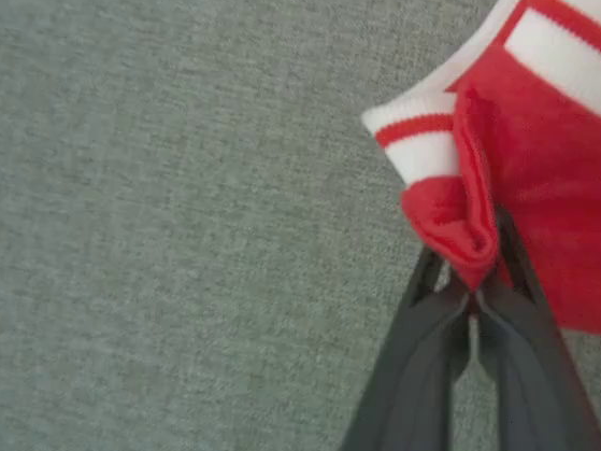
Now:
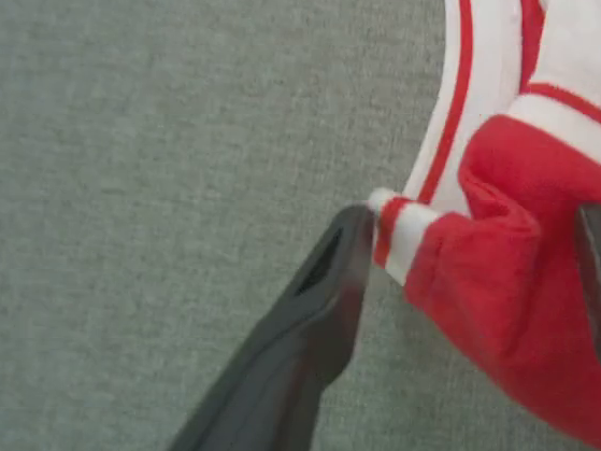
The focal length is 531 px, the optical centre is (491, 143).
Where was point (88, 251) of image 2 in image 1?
[171, 130]
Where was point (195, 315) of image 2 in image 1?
[276, 202]
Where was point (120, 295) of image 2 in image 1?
[203, 176]
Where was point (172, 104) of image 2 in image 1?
out of view
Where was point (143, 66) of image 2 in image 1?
out of view
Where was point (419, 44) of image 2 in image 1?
out of view
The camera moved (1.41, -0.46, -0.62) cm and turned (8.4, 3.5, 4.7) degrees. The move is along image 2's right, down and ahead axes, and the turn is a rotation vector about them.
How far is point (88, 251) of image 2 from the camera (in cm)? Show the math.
Match in image 1: (171, 130)
Lens distortion: too large to triangulate
Depth ≈ 12.9 cm
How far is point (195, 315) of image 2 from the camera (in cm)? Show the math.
Match in image 1: (276, 202)
Lens distortion: small
Without the rotation = (276, 202) rotated by (-8.4, -3.5, -4.7) degrees = (239, 306)
Shift in x = 239 − 195 = 44 px
Pixels from centre = 239 − 491 = -252 px
Depth = (focal length × move right − pixels from centre × move ahead) ÷ shift = (531 × 1.41 − (-252) × (-0.62)) ÷ 44 = (748.71 − 156.24) ÷ 44 = 592.47 ÷ 44 = 13.5 cm
